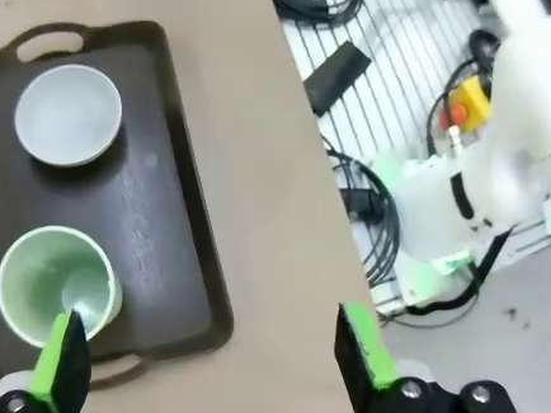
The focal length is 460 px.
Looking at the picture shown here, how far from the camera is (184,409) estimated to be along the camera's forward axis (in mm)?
444

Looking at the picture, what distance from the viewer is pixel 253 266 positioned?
0.499m

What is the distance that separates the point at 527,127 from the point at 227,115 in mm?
333

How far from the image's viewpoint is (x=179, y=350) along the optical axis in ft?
1.481

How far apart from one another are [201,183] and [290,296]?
15.6 centimetres

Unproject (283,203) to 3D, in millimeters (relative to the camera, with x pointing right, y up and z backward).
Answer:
(10, 3, -524)

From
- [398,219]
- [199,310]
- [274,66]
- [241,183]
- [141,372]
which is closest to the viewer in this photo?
[141,372]

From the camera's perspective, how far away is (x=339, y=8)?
781 mm

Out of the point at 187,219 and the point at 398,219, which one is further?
the point at 398,219

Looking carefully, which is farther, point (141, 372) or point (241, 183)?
point (241, 183)

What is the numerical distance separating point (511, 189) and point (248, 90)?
329mm

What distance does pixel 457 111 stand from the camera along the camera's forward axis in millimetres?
723

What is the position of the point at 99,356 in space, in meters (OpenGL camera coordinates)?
(-0.180, -0.157, -0.436)

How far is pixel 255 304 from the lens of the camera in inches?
19.25

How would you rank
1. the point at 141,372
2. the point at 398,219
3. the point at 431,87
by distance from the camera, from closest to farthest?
the point at 141,372 → the point at 398,219 → the point at 431,87

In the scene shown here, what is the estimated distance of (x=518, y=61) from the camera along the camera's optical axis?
1.226 ft

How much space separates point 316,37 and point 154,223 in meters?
0.467

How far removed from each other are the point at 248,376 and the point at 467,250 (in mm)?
367

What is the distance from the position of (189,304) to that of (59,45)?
13.93 inches

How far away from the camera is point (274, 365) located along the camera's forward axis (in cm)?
47.7

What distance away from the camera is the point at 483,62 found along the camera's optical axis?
2.544 feet

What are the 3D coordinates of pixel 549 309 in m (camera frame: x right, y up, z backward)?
(1.108, -0.420, -1.606)

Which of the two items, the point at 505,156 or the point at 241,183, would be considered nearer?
the point at 505,156
